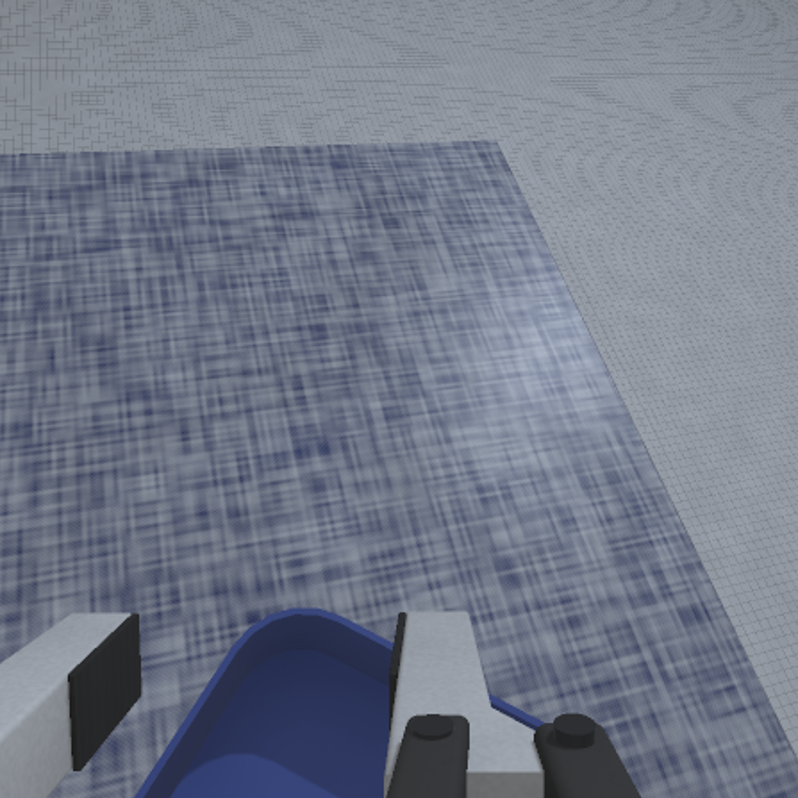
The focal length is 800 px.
- Find the gripper-frame vertical offset from the pointing axis to the spot at (209,707). Use inches.
= 4.6 down
- Robot self-check: advance 10 inches in gripper direction; still short of the spot at (209,707)?
= No
- if the hand moves 30 inches straight ahead, does it still fall short of the spot at (497,416)
= No
- Tell me if the tool tip is pointed at the spot at (556,429) with no more than 2 inches of miss.
= No
